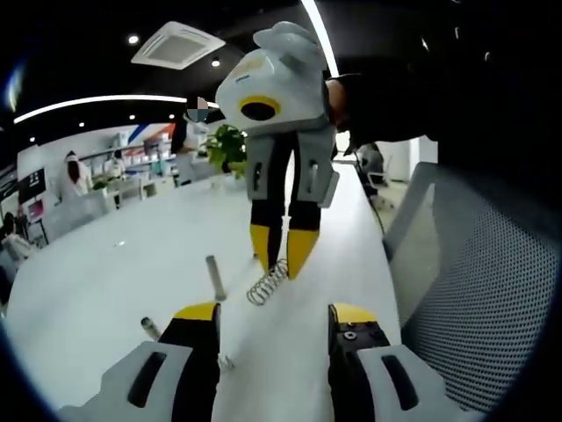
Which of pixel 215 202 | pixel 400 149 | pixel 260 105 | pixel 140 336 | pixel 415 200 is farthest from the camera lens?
pixel 400 149

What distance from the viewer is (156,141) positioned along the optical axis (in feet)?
9.950

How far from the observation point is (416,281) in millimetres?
189

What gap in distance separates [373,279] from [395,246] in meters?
0.110

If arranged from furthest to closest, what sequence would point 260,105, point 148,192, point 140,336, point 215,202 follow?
point 148,192
point 215,202
point 140,336
point 260,105

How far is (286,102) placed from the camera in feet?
0.337

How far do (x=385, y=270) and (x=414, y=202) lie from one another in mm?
131

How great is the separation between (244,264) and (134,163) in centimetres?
413.0

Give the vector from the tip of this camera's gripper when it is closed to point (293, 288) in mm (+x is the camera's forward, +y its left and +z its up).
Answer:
(106, -14, -30)

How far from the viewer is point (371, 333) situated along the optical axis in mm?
69

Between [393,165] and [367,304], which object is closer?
[367,304]

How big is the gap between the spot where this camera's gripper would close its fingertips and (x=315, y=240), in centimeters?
5.6

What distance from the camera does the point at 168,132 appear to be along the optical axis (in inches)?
146.07

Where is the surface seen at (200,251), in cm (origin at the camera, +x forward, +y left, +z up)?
(32.5, 14.9, -6.3)

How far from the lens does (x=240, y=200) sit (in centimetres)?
67.1

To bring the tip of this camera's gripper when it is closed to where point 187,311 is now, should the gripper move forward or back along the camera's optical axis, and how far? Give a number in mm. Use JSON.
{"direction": "back", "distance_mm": 31}

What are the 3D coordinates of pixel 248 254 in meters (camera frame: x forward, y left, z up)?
(0.308, 0.052, -0.062)

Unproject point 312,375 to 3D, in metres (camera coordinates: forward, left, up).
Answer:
(0.109, -0.027, -0.129)

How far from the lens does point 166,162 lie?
325.6cm

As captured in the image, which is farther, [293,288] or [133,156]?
[133,156]

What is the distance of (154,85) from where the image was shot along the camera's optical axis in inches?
90.62

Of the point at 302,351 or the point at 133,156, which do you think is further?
the point at 133,156

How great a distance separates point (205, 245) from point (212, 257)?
0.172m

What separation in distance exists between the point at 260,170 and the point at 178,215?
507 mm

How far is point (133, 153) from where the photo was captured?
2841 millimetres

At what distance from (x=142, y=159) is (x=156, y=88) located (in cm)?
154.7

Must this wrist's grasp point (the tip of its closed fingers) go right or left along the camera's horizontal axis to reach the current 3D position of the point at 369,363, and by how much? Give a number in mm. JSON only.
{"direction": "right", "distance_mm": 29}
